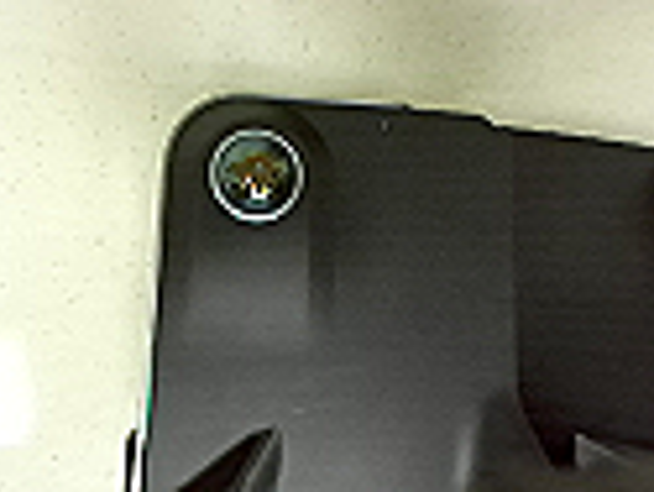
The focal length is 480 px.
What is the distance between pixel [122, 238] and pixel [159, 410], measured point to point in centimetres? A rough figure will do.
32 centimetres
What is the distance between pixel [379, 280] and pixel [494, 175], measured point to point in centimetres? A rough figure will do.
11 centimetres
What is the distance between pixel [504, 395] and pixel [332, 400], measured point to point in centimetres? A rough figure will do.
11 centimetres
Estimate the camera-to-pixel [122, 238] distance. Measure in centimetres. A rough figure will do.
55 centimetres
